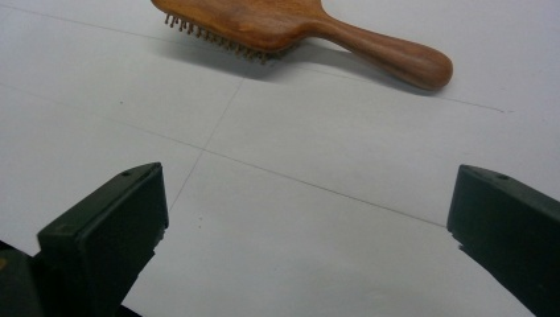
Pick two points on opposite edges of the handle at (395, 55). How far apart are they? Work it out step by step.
Real size ~ 10.0 cm
Edge pixels: (319, 25), (450, 77)
Size in the image = sqrt((450 - 319)**2 + (77 - 25)**2) = 141 px
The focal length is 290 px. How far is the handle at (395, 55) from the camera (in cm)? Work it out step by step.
Distance = focal length * real size / size in the image = 290 * 10.0 / 141 = 20.6 cm
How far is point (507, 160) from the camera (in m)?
0.179
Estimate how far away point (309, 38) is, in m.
0.246
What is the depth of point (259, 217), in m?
0.184
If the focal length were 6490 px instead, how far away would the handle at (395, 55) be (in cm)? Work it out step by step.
Distance = focal length * real size / size in the image = 6490 * 10.0 / 141 = 460.3 cm
